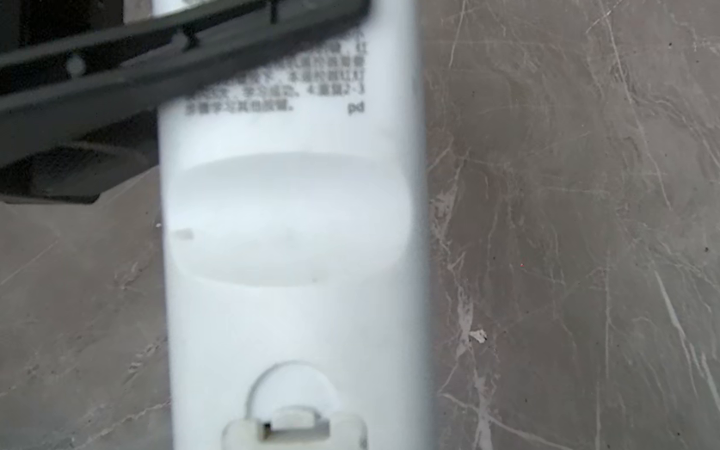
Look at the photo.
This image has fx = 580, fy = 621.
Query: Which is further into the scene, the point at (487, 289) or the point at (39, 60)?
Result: The point at (487, 289).
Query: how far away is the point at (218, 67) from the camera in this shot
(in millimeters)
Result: About 100 mm.
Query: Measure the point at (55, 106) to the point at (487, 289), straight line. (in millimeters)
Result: About 218 mm.
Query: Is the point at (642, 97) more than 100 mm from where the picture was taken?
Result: Yes.
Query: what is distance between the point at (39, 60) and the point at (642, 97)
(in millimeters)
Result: About 300 mm.
